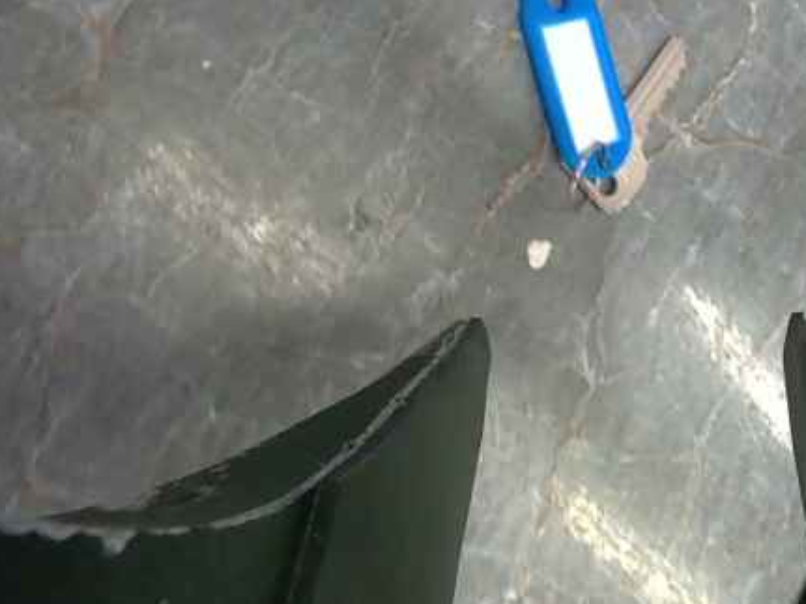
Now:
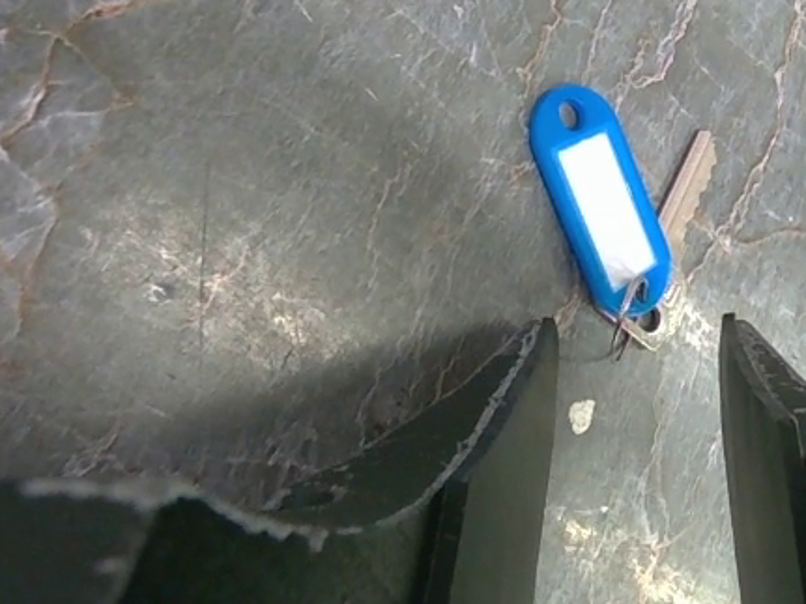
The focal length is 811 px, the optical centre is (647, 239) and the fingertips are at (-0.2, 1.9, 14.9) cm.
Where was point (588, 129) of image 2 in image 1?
[571, 15]
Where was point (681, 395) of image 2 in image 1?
[630, 258]
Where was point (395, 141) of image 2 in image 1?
out of view
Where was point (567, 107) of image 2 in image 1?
out of view
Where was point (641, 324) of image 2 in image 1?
[599, 187]
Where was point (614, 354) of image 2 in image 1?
[573, 209]
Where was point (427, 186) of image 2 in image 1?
[428, 33]
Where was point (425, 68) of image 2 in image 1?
out of view
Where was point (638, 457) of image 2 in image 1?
[585, 301]
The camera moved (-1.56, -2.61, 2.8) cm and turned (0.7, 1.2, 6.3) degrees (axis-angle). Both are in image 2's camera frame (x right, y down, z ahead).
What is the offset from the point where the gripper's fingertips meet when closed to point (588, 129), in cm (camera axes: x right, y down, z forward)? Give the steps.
In image 1: (571, 15)
Lens distortion: small
Corrected for the turn = (571, 15) rotated by (-0.7, -1.2, -6.3) degrees = (531, 36)
Parallax in y = 36 - 129 = -93 px
Pixels from centre = 36 - 239 = -203 px
Depth = (focal length · move down - pixels from centre · move ahead) / parallax = (811 · (-2.61) - (-203) · 2.8) / (-93) = (-2116.71 - (-568.4)) / (-93) = -1548.31 / (-93) = 16.6 cm
Right of the camera = (x - centre x) · depth / focal length = (588 - 647) · 16.6 / 811 = -1.2 cm
Down from the camera = (y - centre y) · depth / focal length = (129 - 239) · 16.6 / 811 = -2.3 cm
From the fingertips = (right, down, depth) - fingertips = (-1.2, -2.3, 16.6) - (-0.2, 1.9, 14.9) = (-1.0, -4.2, 1.7) cm
Would the fingertips close on that exact spot? no
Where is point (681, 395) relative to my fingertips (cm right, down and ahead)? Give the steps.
In image 1: (630, 258)
Lens distortion: small
Corrected for the turn = (630, 258) rotated by (-0.7, -1.2, -6.3) degrees = (616, 271)
Parallax in y = 271 - 395 = -124 px
Pixels from centre = 271 - 239 = 32 px
Depth = (focal length · move down - pixels from centre · move ahead) / parallax = (811 · (-2.61) - 32 · 2.8) / (-124) = (-2116.71 - 89.6) / (-124) = -2206.31 / (-124) = 17.8 cm
Right of the camera = (x - centre x) · depth / focal length = (681 - 647) · 17.8 / 811 = 0.7 cm
Down from the camera = (y - centre y) · depth / focal length = (395 - 239) · 17.8 / 811 = 3.4 cm
From the fingertips = (right, down, depth) - fingertips = (0.7, 3.4, 17.8) - (-0.2, 1.9, 14.9) = (0.9, 1.5, 2.9) cm
Would the fingertips close on that exact spot? no
